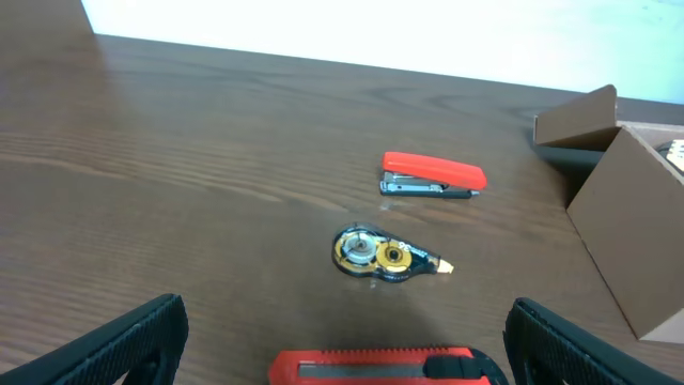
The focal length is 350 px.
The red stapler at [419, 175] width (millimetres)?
38 mm
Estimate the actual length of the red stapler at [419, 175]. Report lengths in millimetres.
97 mm
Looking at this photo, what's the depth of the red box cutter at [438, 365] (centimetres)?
21.5 cm
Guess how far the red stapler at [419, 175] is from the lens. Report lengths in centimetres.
33.4 cm
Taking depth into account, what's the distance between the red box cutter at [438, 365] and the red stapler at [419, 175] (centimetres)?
17.3 cm
